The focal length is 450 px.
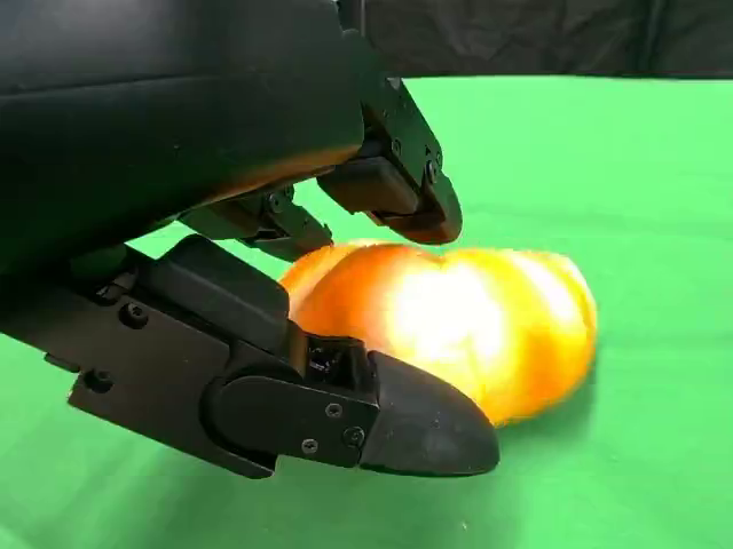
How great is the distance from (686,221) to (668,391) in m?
0.11

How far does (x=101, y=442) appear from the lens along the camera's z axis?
16.1 centimetres

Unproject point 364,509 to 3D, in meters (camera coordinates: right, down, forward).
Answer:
(-0.002, 0.067, 0.129)

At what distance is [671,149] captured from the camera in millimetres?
285

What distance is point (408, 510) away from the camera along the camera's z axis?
12.7 centimetres

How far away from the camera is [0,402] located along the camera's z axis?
0.18 m

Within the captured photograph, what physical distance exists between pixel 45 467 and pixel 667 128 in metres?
0.40

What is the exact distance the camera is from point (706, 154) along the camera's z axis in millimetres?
273

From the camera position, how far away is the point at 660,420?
137mm

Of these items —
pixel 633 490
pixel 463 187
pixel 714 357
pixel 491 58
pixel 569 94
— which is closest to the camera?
pixel 633 490

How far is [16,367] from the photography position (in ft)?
0.65

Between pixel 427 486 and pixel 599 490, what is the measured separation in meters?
0.05

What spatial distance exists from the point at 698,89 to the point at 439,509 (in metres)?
0.42

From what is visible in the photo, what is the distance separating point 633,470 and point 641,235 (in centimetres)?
12.5

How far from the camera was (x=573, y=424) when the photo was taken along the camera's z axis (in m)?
0.14

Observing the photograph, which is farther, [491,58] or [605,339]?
[491,58]

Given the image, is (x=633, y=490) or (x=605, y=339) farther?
(x=605, y=339)

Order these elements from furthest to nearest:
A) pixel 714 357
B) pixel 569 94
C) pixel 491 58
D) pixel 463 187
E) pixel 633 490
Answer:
pixel 491 58
pixel 569 94
pixel 463 187
pixel 714 357
pixel 633 490

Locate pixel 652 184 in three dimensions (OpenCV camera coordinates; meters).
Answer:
(0.156, -0.051, 0.250)

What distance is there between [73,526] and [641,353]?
194 millimetres

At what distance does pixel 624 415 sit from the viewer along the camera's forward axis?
0.14 metres

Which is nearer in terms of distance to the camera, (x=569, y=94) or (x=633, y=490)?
(x=633, y=490)

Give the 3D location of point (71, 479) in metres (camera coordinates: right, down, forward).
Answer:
(-0.101, 0.069, 0.150)
